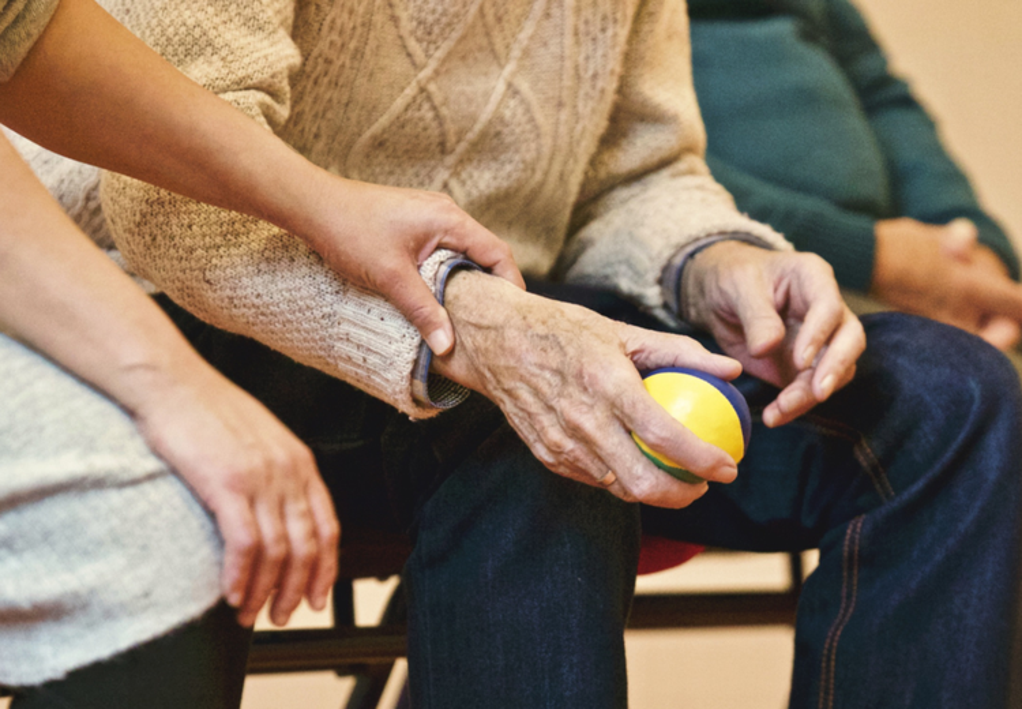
the yellow and blue ball near <699, 413> - width (cm) = 6
the yellow and blue ball near <699, 413> distance to camera (cm) = 57
